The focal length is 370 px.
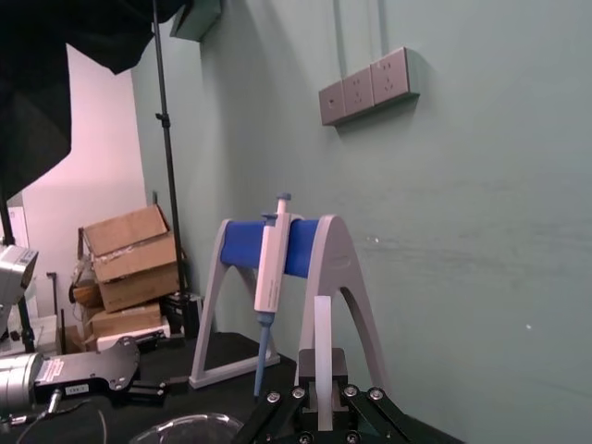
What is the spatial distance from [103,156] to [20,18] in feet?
4.73

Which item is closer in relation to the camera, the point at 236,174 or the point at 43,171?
the point at 43,171

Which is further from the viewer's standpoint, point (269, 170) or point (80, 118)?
point (80, 118)

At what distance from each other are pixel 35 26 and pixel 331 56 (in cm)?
91.9

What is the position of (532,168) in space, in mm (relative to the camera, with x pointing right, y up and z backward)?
(364, 93, -565)

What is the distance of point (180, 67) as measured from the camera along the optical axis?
1715 mm

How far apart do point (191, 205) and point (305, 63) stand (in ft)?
3.39

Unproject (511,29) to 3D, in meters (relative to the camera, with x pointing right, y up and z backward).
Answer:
(0.334, 0.313, -0.568)

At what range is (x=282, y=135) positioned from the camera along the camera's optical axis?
3.602 feet

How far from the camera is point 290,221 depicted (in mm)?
450

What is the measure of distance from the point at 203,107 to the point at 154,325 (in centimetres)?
101.5

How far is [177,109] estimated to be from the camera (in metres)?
1.82

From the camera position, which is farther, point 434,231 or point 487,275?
point 434,231

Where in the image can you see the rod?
[321, 337]

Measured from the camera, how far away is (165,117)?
1.11 m

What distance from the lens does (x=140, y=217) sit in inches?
70.87

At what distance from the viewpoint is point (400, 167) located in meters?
0.77

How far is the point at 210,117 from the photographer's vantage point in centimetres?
150.4
